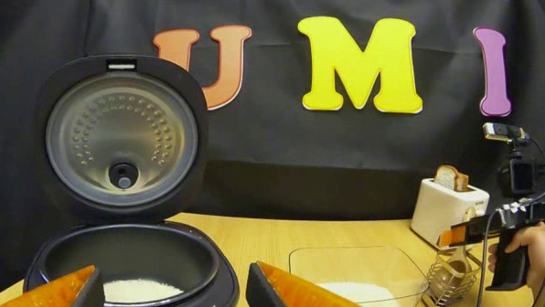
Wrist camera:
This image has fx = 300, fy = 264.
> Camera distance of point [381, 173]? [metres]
0.755
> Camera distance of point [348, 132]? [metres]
0.748
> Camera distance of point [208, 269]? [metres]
0.277
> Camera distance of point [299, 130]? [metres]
0.769
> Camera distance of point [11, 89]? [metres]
0.594
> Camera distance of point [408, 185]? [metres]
0.753
